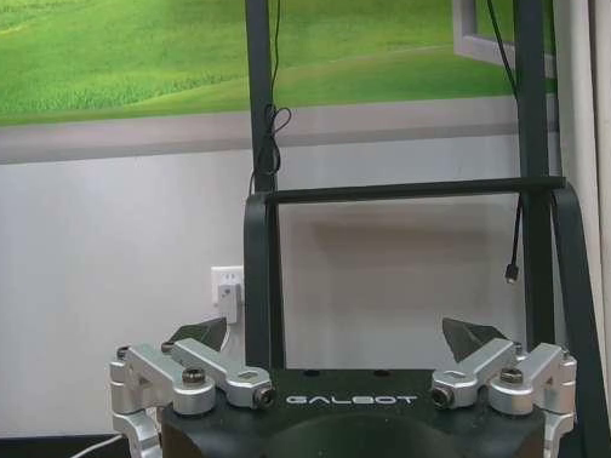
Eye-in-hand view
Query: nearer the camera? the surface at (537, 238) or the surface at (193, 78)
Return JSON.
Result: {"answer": "surface at (537, 238)"}
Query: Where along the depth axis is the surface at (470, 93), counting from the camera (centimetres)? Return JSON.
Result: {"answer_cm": 101}
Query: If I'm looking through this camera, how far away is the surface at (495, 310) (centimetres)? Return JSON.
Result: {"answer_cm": 103}
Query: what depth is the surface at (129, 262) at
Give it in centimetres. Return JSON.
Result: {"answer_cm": 105}
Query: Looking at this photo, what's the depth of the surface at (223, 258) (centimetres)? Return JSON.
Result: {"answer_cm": 104}
